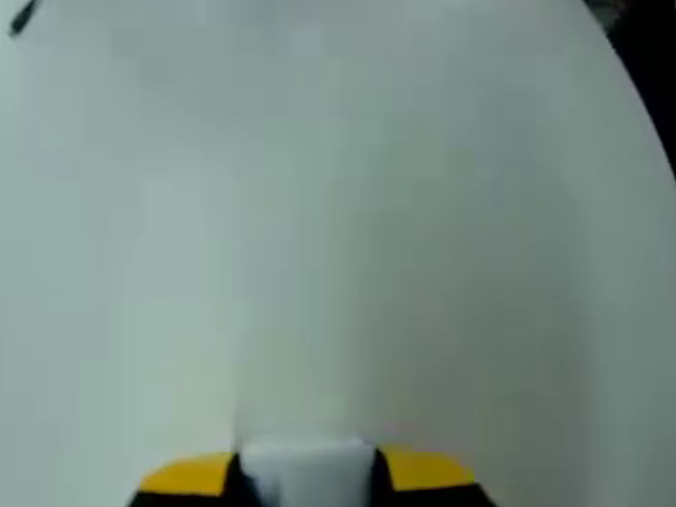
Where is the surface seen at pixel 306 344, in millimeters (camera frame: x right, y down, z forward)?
(-10, 31, 134)

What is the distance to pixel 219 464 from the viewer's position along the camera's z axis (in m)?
0.09

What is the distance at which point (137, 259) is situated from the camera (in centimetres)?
13.8

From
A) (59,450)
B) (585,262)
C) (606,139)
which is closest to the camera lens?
(59,450)

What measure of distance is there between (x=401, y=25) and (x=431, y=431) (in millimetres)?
195

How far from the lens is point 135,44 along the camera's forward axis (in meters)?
0.17

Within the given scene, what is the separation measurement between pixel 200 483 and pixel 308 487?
0.03 meters

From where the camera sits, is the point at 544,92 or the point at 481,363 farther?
the point at 544,92

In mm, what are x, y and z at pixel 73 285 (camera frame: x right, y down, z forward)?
(-103, 12, 132)

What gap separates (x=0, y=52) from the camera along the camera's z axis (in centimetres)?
17.5

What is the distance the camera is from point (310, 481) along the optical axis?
0.286 ft

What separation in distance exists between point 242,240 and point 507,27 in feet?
0.67

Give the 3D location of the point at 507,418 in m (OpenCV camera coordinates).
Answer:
(0.064, 0.060, 0.130)

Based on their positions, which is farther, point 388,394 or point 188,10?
point 188,10

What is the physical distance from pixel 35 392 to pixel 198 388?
7.1 centimetres

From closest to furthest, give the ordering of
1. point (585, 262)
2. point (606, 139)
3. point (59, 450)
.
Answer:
1. point (59, 450)
2. point (585, 262)
3. point (606, 139)

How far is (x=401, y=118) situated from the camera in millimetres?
168

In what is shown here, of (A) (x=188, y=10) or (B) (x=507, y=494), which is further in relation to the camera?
(A) (x=188, y=10)

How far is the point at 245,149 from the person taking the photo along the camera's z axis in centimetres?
15.7

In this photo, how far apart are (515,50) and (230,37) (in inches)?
6.22

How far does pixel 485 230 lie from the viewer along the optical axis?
154 mm

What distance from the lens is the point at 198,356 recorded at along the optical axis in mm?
129

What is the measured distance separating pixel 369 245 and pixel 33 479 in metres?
0.17
